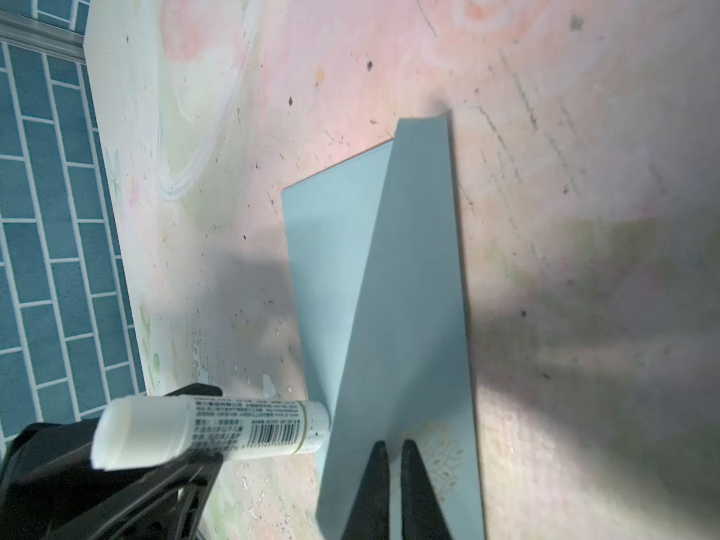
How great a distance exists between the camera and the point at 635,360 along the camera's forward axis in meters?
0.072

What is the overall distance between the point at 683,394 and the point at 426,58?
0.394 ft

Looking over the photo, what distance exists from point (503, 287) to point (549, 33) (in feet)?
0.222

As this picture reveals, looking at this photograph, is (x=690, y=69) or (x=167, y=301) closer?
(x=690, y=69)

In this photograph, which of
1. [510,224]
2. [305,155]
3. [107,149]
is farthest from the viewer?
[107,149]

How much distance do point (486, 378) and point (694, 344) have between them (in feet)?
0.181

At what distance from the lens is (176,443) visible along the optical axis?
118 millimetres

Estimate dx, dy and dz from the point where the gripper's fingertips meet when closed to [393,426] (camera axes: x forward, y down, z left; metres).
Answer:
(0.005, -0.007, -0.003)

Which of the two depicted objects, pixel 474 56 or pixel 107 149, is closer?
pixel 474 56

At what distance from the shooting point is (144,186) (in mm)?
405

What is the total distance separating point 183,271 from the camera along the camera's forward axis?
0.335m

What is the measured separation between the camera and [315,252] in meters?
0.166

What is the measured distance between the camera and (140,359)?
0.638 m

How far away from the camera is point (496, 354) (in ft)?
0.325

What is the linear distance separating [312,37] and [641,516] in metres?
0.208

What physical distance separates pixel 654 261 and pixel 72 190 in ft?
2.581

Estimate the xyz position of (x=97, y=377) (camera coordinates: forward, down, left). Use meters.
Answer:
(0.595, 0.183, 0.469)

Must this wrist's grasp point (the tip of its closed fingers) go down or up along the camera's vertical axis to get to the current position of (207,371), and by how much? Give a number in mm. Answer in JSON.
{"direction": "down", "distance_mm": 42}

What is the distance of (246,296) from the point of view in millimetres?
234

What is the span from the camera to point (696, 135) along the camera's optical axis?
0.061 metres

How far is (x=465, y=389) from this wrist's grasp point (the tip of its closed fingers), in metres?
0.035

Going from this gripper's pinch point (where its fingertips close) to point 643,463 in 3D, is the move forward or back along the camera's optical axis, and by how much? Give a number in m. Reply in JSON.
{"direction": "back", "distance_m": 0.020}

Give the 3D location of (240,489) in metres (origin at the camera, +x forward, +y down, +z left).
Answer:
(0.296, 0.197, 0.112)

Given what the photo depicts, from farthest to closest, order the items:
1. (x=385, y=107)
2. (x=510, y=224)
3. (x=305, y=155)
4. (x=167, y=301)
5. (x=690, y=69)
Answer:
(x=167, y=301)
(x=305, y=155)
(x=385, y=107)
(x=510, y=224)
(x=690, y=69)

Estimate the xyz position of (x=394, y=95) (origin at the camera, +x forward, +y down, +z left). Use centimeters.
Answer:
(12.0, -6.3, -1.4)

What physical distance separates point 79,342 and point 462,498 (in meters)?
0.711

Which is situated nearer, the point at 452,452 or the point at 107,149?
the point at 452,452
